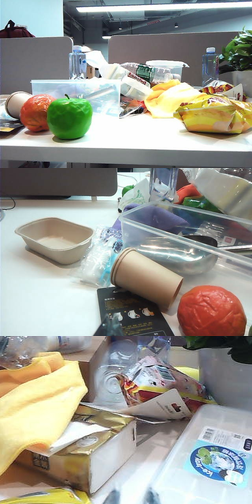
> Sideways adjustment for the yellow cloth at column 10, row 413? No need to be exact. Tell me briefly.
Roughly 0.18 m left.
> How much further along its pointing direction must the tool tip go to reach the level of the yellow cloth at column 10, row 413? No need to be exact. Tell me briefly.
0.24 m more.
